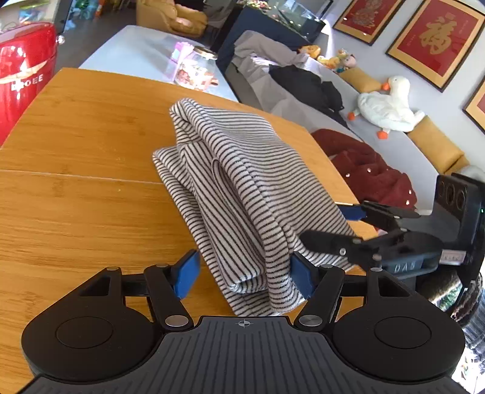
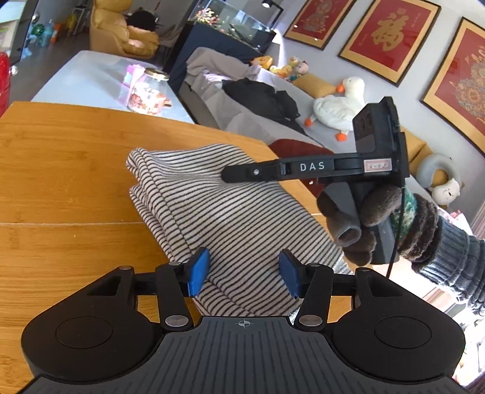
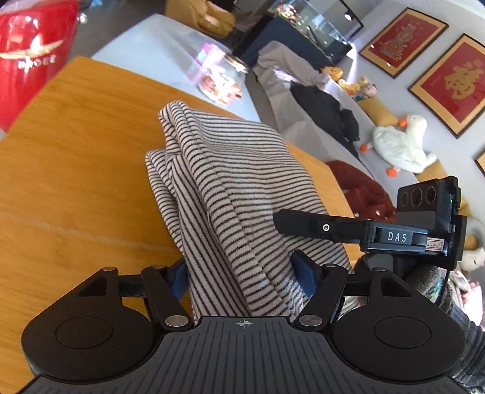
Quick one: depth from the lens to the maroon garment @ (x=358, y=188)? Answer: about 873 mm
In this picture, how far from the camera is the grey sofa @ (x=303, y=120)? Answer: about 1241 mm
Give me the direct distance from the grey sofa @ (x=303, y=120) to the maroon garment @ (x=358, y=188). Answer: about 570 mm
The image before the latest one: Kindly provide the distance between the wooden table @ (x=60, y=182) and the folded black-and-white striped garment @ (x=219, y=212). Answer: about 168 mm
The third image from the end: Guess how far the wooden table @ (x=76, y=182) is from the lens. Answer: about 162 mm
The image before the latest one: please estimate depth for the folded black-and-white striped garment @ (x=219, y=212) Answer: about 165 mm
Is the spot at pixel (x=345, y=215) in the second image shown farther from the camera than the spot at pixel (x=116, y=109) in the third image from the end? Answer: no
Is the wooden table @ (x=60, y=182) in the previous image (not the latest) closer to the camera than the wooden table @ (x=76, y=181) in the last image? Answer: no
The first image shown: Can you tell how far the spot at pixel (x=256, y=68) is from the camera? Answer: about 1573 mm
